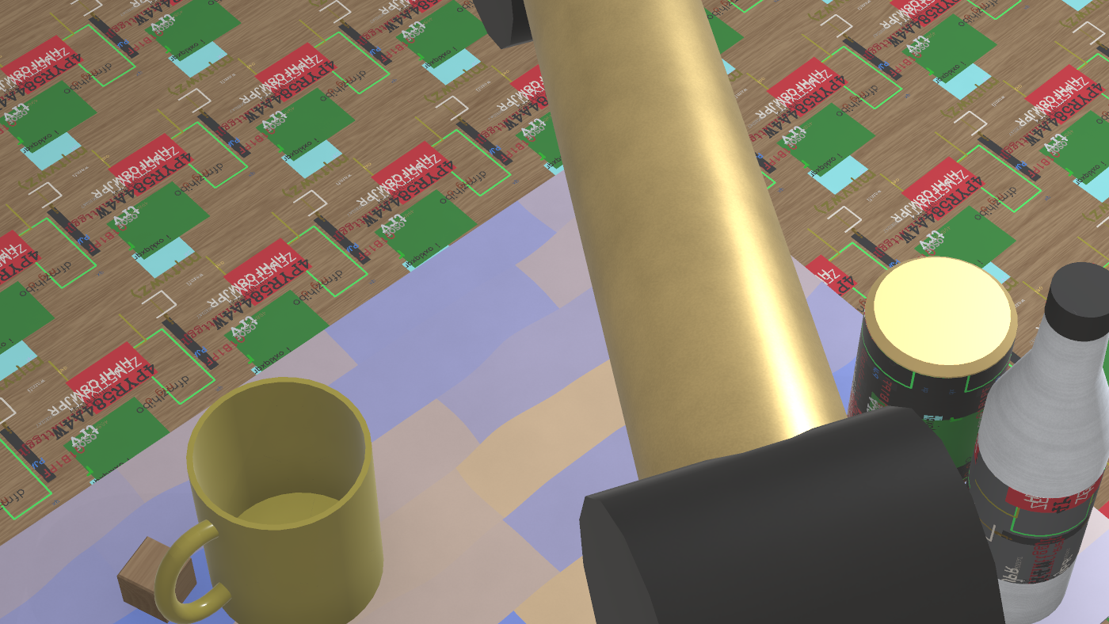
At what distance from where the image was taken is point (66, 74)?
8.249 ft

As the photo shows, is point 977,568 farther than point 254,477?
No

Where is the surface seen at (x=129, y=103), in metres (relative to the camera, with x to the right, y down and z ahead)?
(-0.431, -0.212, 2.490)

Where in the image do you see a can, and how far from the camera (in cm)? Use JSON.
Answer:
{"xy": [935, 347], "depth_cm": 117.5}

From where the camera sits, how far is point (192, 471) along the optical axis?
1.14 meters

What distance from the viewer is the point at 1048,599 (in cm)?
119.5

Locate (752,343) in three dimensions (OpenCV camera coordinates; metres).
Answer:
(0.060, 0.009, 0.743)

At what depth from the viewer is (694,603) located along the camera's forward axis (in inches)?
25.86

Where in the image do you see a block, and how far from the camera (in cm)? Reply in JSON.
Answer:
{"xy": [144, 576], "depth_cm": 119.5}

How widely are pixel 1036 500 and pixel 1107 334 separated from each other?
10.1 centimetres

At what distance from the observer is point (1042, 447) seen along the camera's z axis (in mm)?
1093

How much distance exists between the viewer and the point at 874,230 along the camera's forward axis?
2.39m

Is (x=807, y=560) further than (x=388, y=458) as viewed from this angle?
No

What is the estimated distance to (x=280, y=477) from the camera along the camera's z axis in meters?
1.24

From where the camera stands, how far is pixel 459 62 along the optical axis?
2524 millimetres

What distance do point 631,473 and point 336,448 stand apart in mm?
158

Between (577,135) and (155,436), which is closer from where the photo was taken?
(577,135)

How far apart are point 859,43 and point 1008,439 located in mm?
1481

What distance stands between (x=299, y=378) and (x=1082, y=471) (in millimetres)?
369
